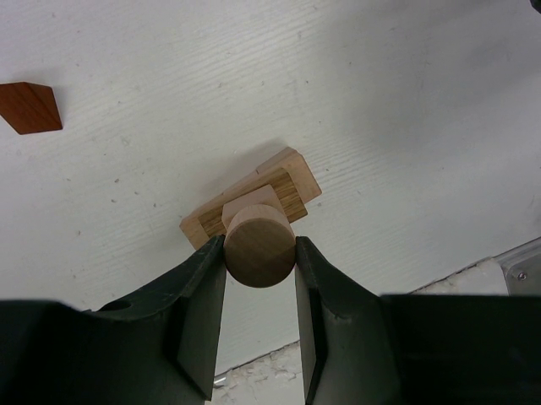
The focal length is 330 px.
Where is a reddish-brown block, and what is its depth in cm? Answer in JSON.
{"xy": [29, 109], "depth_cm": 20.9}
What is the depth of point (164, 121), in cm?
23.2
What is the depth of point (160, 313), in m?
0.064
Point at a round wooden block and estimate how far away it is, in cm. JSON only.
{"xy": [259, 238], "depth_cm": 12.8}
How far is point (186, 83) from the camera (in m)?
0.227
